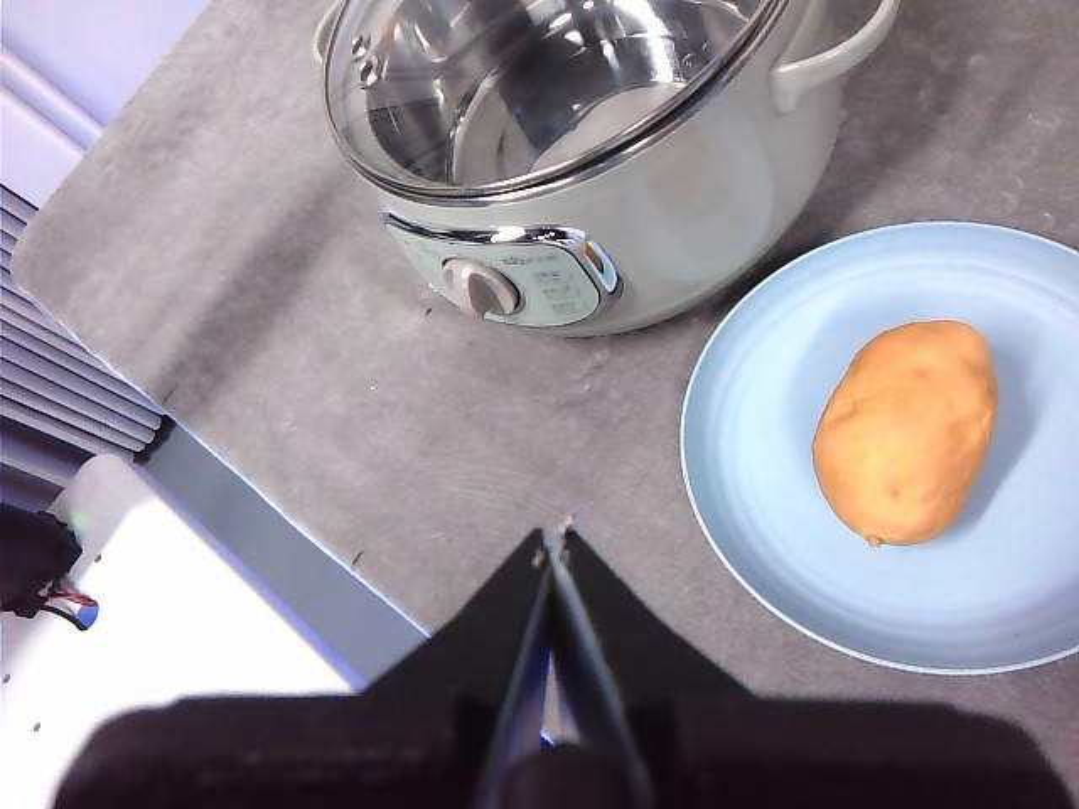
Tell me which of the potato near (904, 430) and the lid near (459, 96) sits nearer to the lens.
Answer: potato
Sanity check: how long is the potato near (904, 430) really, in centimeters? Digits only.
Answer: 9.2
